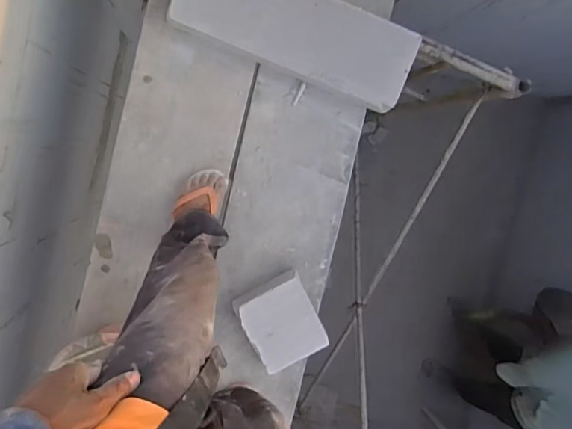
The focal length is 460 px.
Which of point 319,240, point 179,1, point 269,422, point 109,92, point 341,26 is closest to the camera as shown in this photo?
point 269,422

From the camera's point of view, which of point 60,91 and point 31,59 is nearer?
point 31,59

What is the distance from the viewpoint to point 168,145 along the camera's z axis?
1.197m

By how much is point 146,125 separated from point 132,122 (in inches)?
1.50

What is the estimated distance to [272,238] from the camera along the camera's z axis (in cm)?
129.5

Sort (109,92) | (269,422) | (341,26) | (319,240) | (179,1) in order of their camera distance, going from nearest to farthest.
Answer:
1. (269,422)
2. (179,1)
3. (341,26)
4. (319,240)
5. (109,92)

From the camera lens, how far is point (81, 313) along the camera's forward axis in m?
1.186

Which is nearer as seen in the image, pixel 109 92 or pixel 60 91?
pixel 60 91

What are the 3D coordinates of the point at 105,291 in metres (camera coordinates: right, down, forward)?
(-0.487, 0.207, 1.200)

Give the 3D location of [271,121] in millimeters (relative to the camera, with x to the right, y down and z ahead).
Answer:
(-42, -255, 1234)

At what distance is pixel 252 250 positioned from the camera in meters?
1.288

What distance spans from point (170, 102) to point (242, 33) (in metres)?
0.262

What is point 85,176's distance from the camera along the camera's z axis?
2.385m

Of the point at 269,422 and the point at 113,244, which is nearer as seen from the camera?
the point at 269,422

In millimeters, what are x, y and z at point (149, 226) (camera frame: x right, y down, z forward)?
(-372, 30, 1212)

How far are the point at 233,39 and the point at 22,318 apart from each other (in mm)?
1324

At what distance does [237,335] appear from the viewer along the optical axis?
1293mm

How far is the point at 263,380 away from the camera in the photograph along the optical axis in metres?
1.356

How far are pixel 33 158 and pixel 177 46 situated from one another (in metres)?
0.689

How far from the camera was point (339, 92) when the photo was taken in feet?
4.042

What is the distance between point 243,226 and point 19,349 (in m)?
1.118

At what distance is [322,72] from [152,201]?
1.857 ft

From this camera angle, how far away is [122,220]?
3.912 feet
